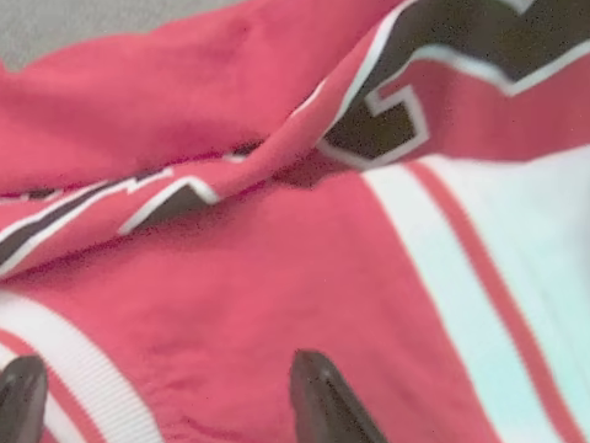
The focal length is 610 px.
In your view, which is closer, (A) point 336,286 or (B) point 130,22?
(A) point 336,286

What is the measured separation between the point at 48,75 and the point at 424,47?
8.6cm

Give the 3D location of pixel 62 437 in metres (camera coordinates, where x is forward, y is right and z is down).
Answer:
(0.104, -0.043, 0.040)

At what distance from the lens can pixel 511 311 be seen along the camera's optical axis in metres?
0.126

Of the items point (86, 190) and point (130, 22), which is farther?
point (130, 22)

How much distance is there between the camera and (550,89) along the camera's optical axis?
151 mm

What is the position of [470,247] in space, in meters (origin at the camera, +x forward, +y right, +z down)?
(0.129, 0.033, 0.006)

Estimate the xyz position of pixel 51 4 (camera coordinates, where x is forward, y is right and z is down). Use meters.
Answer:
(0.237, -0.095, -0.085)

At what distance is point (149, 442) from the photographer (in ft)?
0.354

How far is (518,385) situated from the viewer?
122mm

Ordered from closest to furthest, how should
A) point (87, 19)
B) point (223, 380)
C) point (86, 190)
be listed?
1. point (223, 380)
2. point (86, 190)
3. point (87, 19)

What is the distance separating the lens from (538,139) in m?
0.152

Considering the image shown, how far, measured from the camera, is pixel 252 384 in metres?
0.117

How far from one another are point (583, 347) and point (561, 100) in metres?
0.056

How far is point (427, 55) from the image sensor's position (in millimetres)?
146

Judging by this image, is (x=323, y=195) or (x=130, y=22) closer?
(x=323, y=195)

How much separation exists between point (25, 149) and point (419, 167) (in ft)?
0.298

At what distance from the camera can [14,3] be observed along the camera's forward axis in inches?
9.26

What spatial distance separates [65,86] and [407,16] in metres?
0.077

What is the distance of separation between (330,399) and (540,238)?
62 mm

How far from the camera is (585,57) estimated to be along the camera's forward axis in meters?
0.150

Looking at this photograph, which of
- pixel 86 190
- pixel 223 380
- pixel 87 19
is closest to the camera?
pixel 223 380

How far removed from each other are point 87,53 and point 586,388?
13.3 cm
